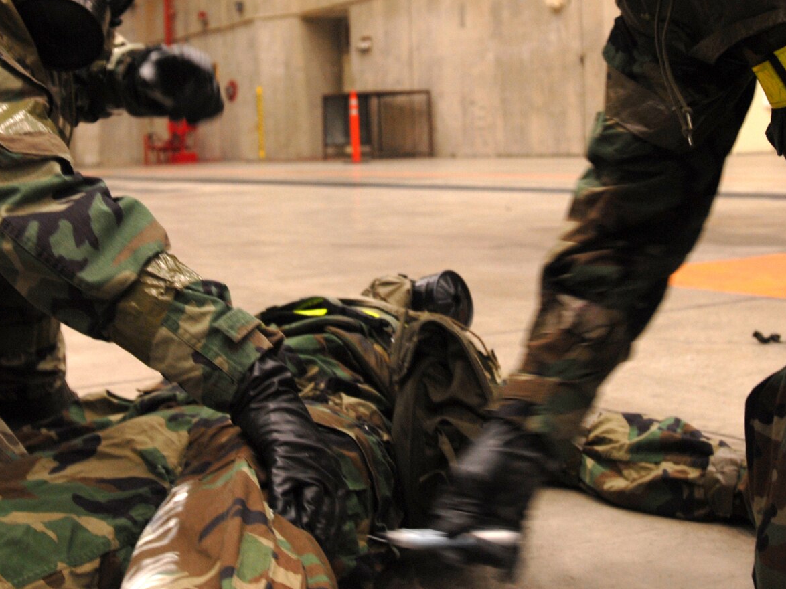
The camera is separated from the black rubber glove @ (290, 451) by 5.5 feet.
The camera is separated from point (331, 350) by 7.1 feet.
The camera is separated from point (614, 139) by 6.1 feet.
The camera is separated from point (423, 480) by 6.2 feet.
